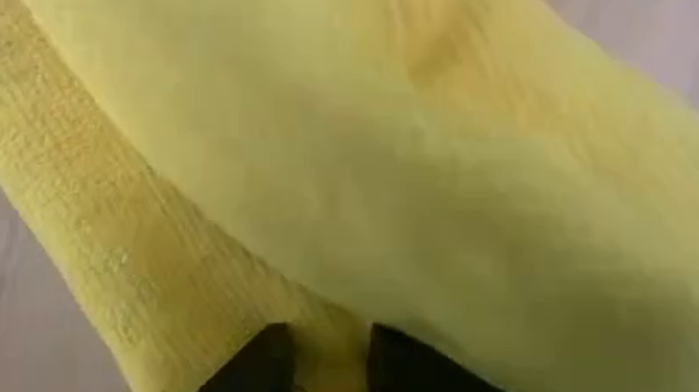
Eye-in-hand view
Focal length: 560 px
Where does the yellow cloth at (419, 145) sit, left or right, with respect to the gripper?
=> right
